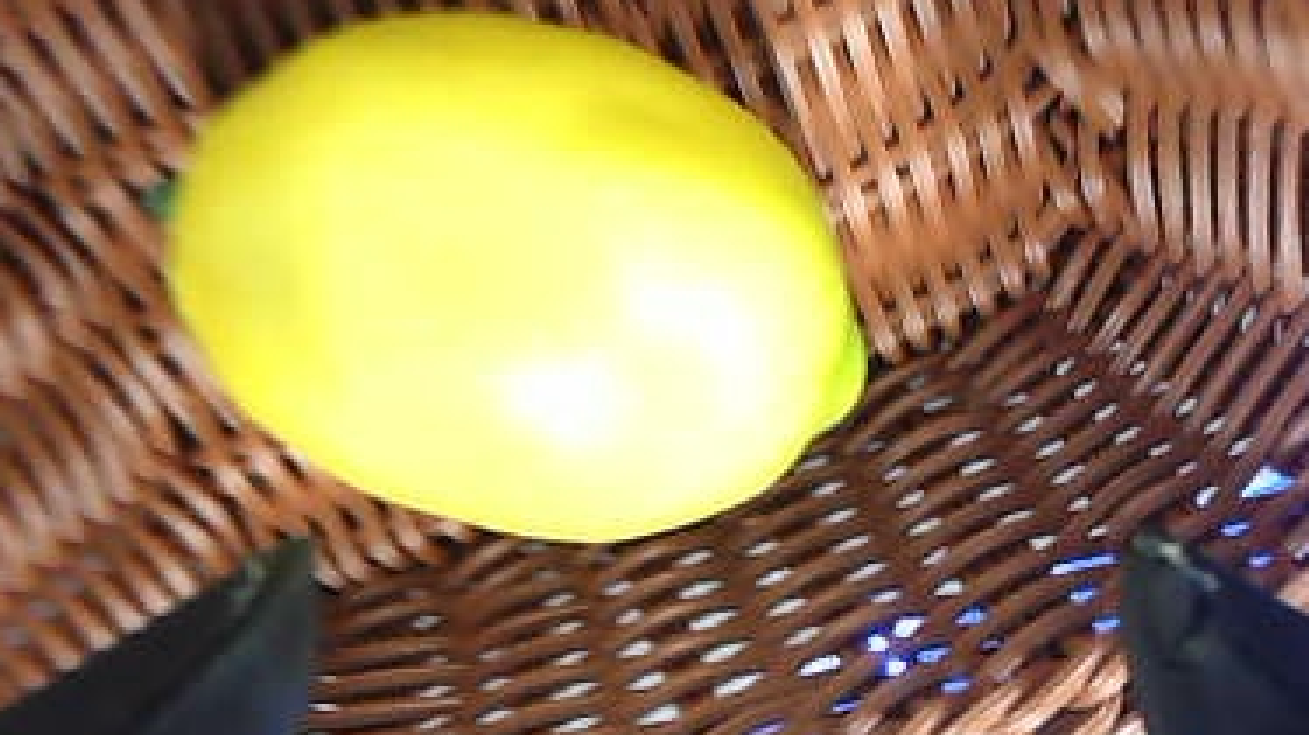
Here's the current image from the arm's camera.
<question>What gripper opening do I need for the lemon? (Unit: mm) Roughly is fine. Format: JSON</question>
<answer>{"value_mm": 57}</answer>
